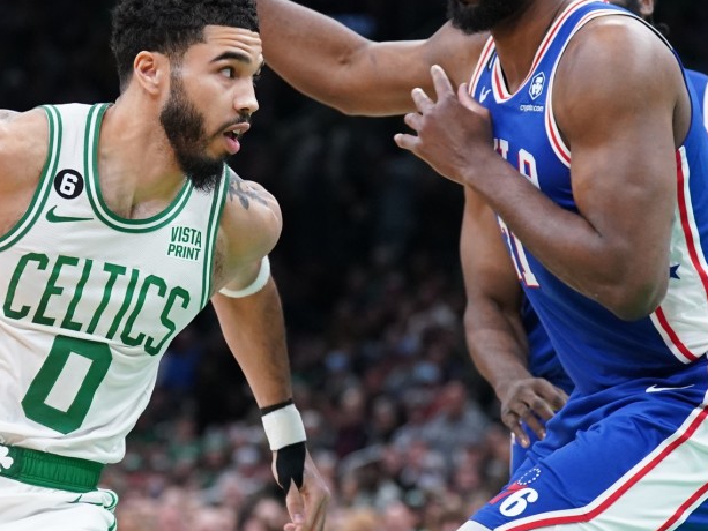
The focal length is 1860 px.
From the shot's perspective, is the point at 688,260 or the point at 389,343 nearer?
the point at 688,260

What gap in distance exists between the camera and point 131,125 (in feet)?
17.0

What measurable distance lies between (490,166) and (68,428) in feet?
4.61

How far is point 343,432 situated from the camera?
16.8m

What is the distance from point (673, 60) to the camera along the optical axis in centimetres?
451

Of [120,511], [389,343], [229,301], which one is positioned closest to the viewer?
[229,301]

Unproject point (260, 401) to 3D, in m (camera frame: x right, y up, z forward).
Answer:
(-0.30, -0.43, 5.89)

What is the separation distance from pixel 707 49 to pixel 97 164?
16.4 metres

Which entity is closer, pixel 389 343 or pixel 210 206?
pixel 210 206

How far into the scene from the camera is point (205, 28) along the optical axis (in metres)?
5.16

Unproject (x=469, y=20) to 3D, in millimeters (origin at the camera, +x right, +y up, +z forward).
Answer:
(299, 636, 4827)

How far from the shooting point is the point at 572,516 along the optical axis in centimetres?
449

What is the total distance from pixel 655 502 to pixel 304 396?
13894 millimetres

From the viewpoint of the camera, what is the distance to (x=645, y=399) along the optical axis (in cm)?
470

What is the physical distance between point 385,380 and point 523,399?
12.6 metres

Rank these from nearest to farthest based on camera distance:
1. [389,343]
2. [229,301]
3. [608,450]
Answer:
[608,450], [229,301], [389,343]

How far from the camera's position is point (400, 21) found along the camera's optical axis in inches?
942

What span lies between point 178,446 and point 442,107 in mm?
14057

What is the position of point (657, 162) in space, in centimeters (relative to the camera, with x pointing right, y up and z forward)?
(71, 24, 439)

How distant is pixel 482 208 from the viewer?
5.76m

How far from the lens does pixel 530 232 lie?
4401mm

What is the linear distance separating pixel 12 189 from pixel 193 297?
1.95ft

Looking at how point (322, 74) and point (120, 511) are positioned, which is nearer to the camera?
point (322, 74)
